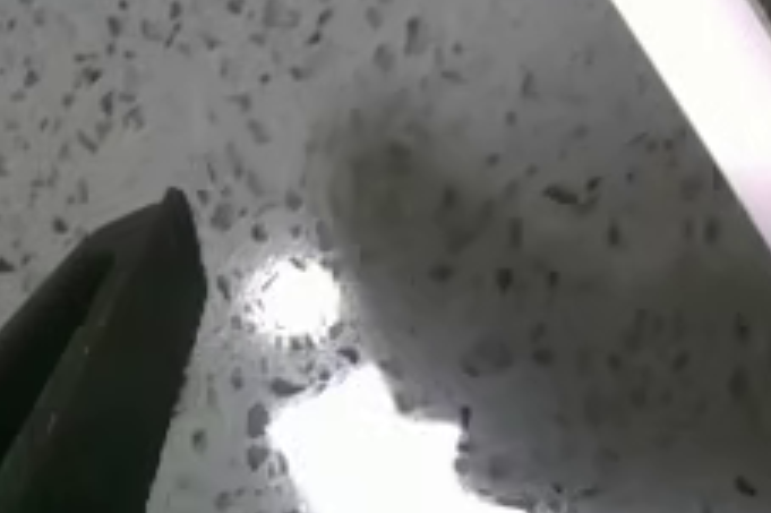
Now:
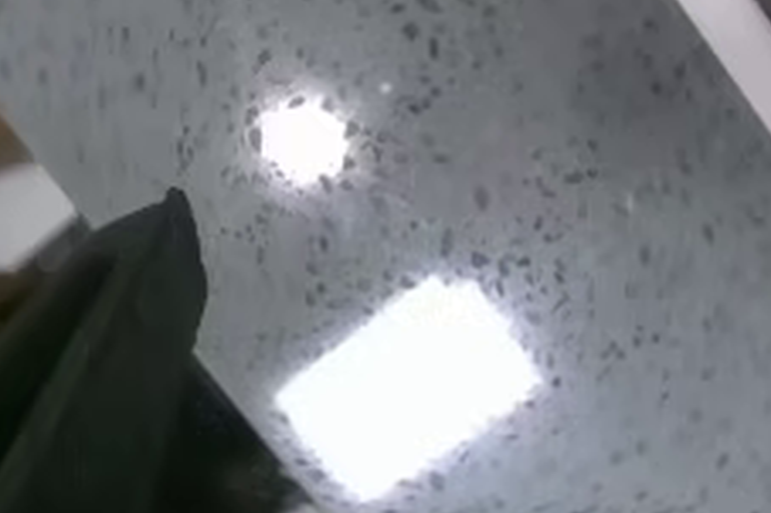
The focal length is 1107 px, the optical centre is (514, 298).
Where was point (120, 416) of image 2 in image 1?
on the gripper
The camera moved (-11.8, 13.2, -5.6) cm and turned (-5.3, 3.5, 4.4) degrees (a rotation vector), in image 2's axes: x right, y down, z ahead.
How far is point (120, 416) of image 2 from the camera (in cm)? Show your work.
Match in image 1: it moves with the camera, so can't triangulate
Estimated depth ≈ 10.4 cm
